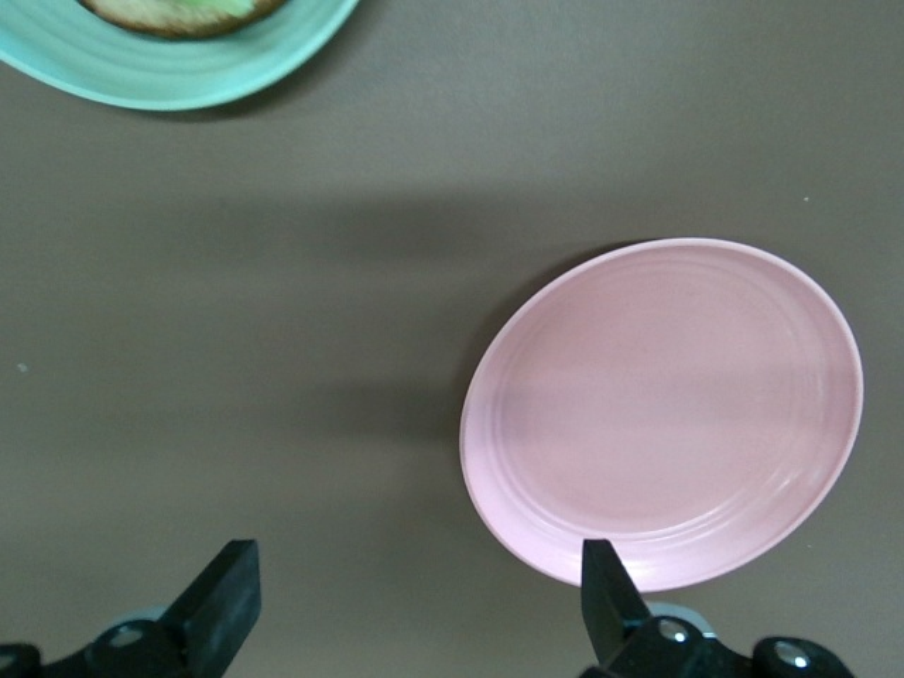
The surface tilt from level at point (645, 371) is 0 deg.
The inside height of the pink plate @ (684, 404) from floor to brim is 22 mm.
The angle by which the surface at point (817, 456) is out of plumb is 51 deg.
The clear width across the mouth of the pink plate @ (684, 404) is 191 mm.
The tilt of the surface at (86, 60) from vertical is 63 deg.
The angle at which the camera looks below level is 70 deg.
